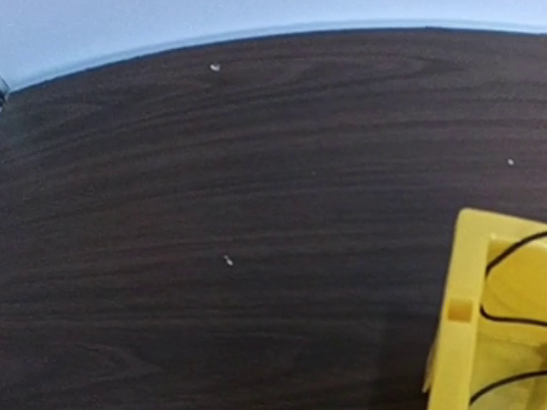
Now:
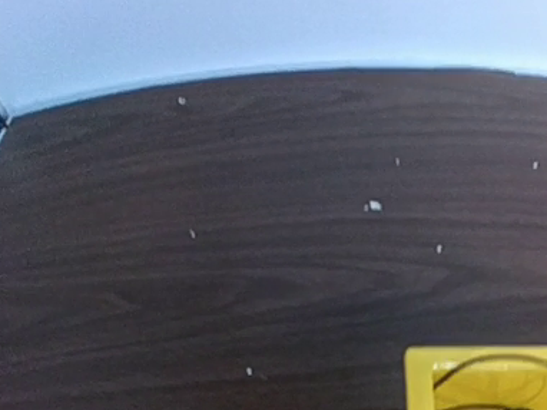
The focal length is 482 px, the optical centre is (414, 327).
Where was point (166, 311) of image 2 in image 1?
[200, 375]
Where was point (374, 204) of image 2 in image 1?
hidden
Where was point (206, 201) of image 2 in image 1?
[251, 211]
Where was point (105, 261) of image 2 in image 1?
[116, 295]
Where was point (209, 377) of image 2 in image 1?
out of view
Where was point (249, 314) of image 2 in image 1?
[316, 386]
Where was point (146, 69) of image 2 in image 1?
[173, 28]
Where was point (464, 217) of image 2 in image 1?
out of view
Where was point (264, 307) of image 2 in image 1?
[336, 376]
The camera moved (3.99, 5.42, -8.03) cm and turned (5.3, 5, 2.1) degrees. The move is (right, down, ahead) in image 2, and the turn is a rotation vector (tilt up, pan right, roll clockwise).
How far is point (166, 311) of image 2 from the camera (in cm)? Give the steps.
In image 1: (200, 375)
Lens distortion: too large to triangulate
Depth ~ 27.3 cm
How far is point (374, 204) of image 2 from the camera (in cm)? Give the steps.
In image 1: hidden, so can't triangulate
Depth ~ 32.8 cm
